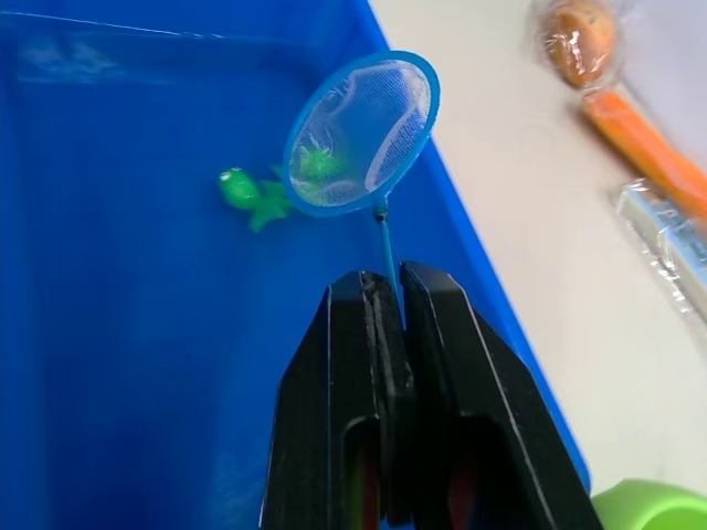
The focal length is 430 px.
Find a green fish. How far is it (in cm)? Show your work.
Position in the image: (271, 204)
Edges: (232, 169), (277, 218)
Apparent size = √((277 − 232)² + (218 − 169)²) = 67 px
Real size ≈ 3.2 cm
Distance from the camera = focal length × real size / apparent size = 430 × 3.2 / 67 = 20.5 cm
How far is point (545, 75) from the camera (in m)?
0.444
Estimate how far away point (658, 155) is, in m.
0.436
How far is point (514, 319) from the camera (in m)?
0.180
